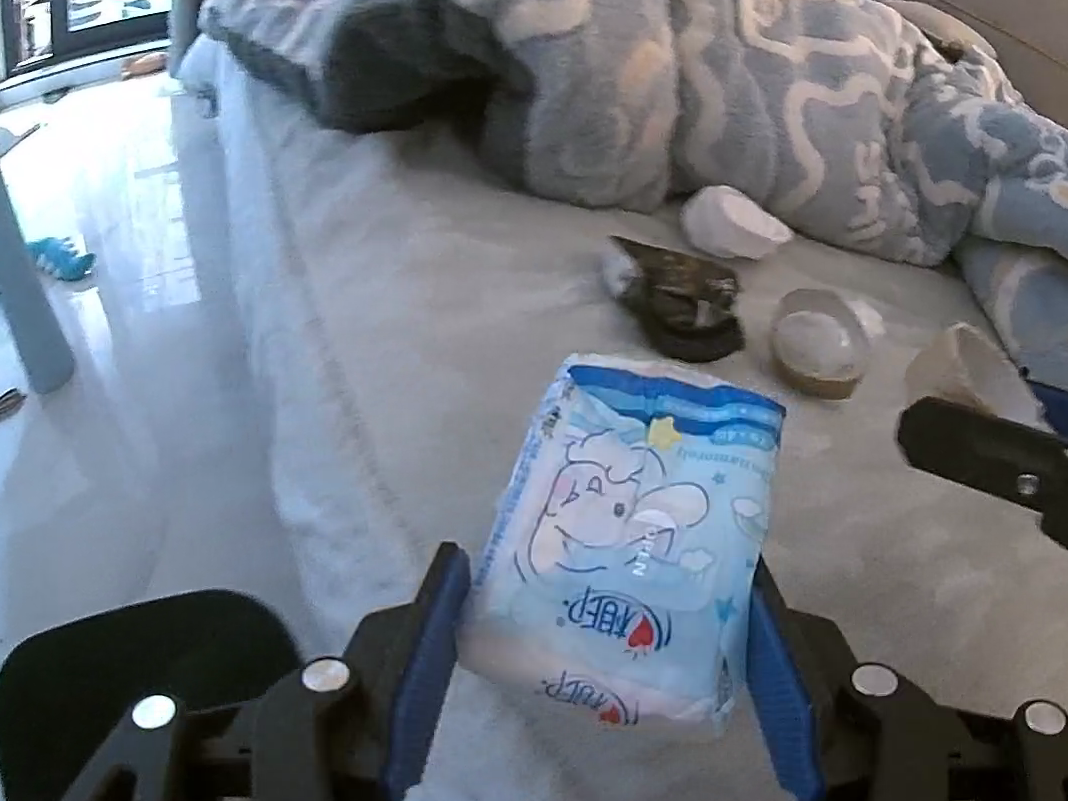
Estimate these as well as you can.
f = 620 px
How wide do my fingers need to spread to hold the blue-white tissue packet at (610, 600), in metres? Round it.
I'd say 0.05 m.
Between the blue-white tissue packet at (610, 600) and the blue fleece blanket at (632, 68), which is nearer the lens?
Looks like the blue-white tissue packet.
